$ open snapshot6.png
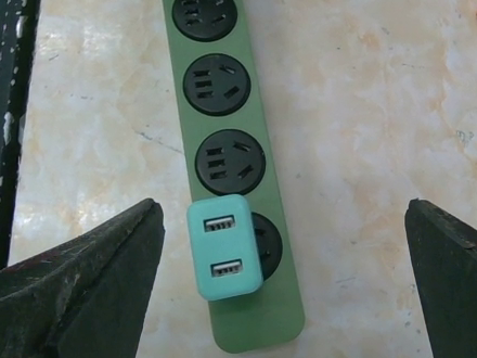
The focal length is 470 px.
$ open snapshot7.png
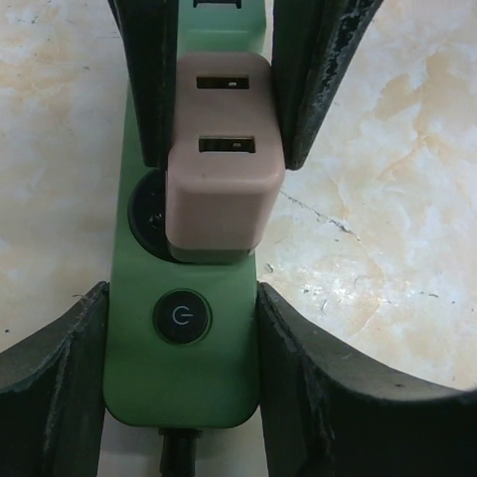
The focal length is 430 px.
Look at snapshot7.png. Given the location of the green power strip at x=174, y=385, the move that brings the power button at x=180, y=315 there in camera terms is 0.2 cm left, 1.9 cm down and 0.5 cm back.
